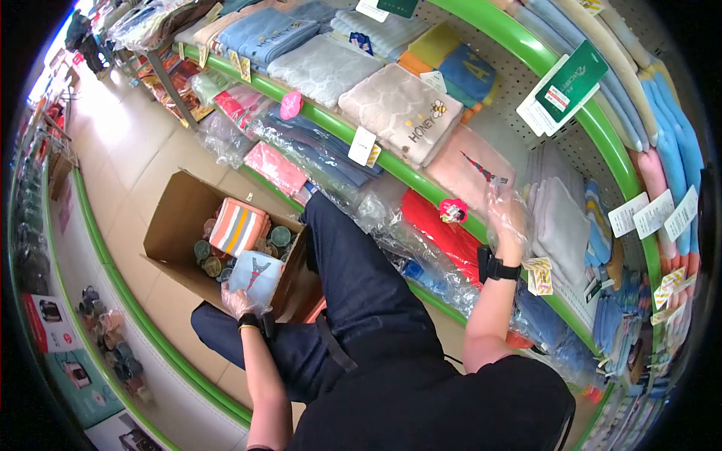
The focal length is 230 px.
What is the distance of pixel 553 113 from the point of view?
139 mm

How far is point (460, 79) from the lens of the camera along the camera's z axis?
34.6cm

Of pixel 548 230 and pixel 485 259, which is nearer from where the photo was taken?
pixel 548 230

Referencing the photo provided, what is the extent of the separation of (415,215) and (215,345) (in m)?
0.655

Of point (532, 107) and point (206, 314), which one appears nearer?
point (532, 107)

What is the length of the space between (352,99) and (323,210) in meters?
0.313

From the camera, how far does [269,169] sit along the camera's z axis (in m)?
0.858

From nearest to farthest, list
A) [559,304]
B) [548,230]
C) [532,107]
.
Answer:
1. [532,107]
2. [548,230]
3. [559,304]

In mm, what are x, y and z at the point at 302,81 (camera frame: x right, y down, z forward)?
(-111, -259, 364)

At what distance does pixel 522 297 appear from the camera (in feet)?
1.965

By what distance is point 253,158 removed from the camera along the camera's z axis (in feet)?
2.775

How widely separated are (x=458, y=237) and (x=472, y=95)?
39.2cm

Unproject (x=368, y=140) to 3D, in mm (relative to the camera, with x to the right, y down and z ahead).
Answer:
(10, -145, 398)

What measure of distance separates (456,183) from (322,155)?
366 millimetres

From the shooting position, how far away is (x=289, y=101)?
39.9 centimetres

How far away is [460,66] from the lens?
0.354 metres

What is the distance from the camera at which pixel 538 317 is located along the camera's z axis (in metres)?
0.615

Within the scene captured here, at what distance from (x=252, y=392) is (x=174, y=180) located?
2.188 ft

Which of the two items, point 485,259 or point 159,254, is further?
point 159,254

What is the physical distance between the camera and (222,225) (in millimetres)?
727

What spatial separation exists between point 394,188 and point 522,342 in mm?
888

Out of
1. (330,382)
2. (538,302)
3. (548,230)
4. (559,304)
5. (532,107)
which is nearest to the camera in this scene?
(532,107)

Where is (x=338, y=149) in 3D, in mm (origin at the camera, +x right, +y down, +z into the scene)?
(-66, -196, 615)
